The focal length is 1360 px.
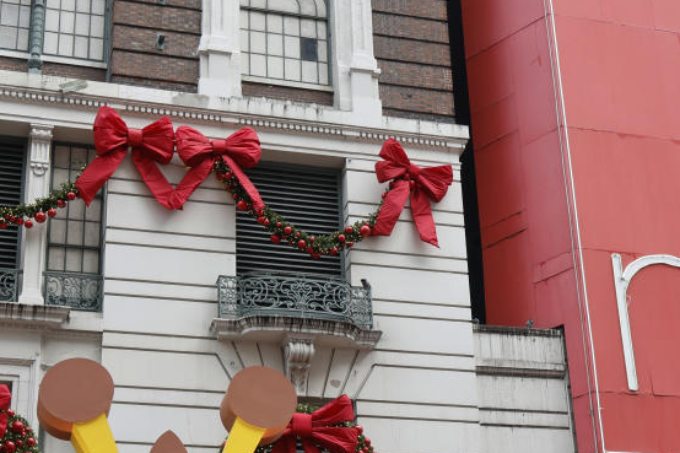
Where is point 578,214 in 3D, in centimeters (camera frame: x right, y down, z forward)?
(455, -25, 2580)

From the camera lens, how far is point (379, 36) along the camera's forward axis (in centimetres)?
2742

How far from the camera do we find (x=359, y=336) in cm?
2376

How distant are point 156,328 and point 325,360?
2931 millimetres

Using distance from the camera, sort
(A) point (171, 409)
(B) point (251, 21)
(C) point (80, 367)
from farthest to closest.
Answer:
(B) point (251, 21) → (A) point (171, 409) → (C) point (80, 367)

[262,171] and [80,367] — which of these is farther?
[262,171]

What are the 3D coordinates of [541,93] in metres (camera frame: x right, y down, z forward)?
(4.05, -2.66, 27.35)

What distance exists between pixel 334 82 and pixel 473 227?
4.76m

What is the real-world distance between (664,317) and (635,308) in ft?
2.03

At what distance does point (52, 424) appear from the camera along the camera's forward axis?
1862cm

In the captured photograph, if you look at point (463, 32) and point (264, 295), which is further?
point (463, 32)

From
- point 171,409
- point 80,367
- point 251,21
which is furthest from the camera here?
point 251,21

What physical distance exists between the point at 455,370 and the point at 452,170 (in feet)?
13.2

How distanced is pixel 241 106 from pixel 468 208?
637 cm

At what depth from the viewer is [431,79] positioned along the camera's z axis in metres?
27.2

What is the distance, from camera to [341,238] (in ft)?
80.8

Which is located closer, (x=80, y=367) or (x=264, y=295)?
(x=80, y=367)

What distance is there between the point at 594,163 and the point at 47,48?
34.5ft

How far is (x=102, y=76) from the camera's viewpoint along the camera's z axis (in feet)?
85.7

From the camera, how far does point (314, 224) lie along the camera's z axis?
83.7 ft

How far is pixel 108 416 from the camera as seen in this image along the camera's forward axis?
21.9 m

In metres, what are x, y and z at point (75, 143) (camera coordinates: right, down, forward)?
(-4.69, -1.46, 25.09)

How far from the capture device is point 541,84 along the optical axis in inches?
1080
